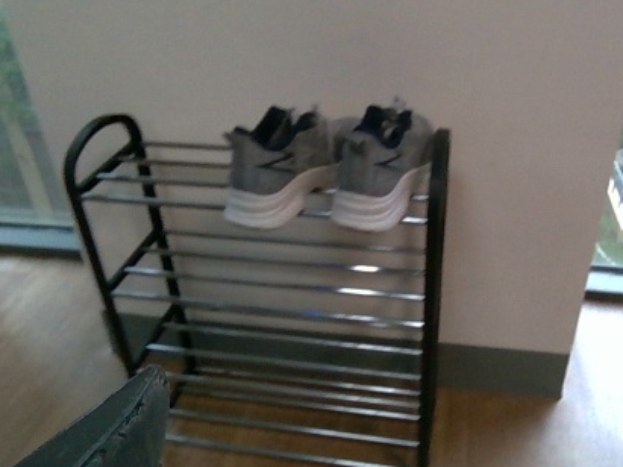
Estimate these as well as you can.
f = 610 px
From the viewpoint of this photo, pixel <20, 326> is 1422 millimetres away.
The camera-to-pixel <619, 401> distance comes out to 1062 millimetres.
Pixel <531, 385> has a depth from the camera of 993 millimetres.
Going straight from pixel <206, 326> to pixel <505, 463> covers 570 millimetres.
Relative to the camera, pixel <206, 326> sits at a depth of 1096 millimetres.
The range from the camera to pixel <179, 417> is 1115 millimetres.
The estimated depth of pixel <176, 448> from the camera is 1073 millimetres.
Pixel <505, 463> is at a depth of 979 millimetres.
